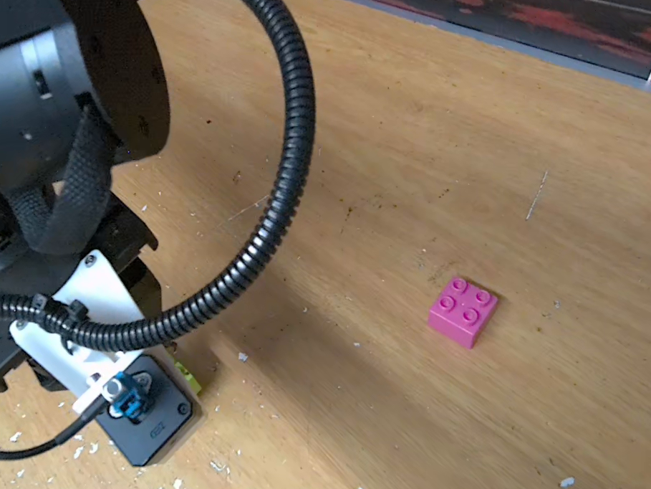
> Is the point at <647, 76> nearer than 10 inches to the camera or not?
no
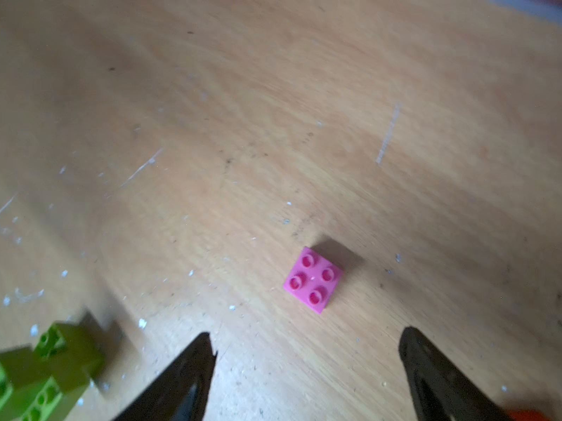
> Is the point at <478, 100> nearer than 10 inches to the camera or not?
yes
